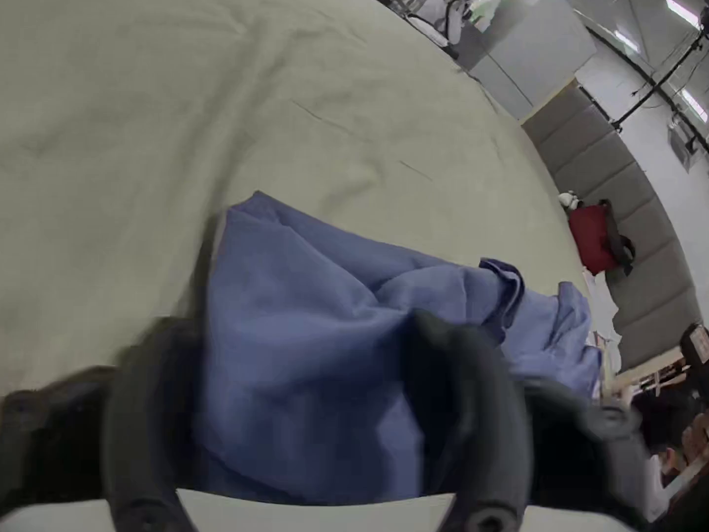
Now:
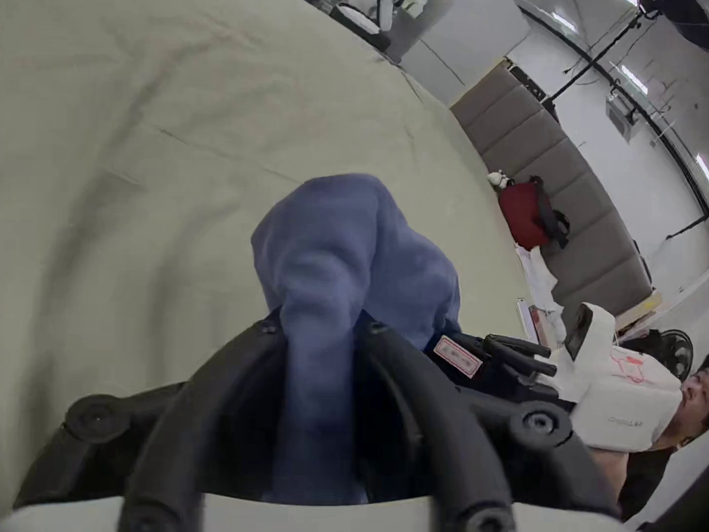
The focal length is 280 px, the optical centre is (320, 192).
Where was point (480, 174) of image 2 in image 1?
[552, 193]
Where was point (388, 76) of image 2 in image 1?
[469, 86]
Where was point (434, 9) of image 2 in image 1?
[501, 23]
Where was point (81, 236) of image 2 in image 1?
[216, 192]
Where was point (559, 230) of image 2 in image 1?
[625, 256]
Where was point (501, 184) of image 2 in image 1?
[572, 206]
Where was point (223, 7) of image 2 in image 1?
[322, 2]
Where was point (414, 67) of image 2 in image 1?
[485, 82]
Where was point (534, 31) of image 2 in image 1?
[599, 50]
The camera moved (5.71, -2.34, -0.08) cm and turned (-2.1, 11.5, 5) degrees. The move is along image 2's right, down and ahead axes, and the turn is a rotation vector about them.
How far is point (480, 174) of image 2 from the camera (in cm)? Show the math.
Same point in image 1: (552, 193)
Lens distortion: too large to triangulate
Depth by eye ≈ 85.6 cm
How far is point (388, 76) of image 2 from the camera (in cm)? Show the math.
Same point in image 1: (469, 86)
Lens distortion: too large to triangulate
Depth by eye ≈ 78.8 cm
